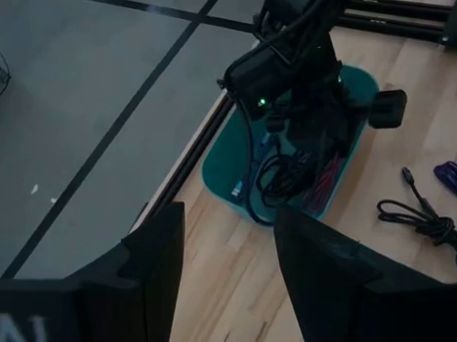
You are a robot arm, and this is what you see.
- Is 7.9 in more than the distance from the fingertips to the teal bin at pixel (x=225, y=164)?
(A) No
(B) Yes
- A
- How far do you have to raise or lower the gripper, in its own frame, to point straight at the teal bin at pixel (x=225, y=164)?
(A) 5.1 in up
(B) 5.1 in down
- B
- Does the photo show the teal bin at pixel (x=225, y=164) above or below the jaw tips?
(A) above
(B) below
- A
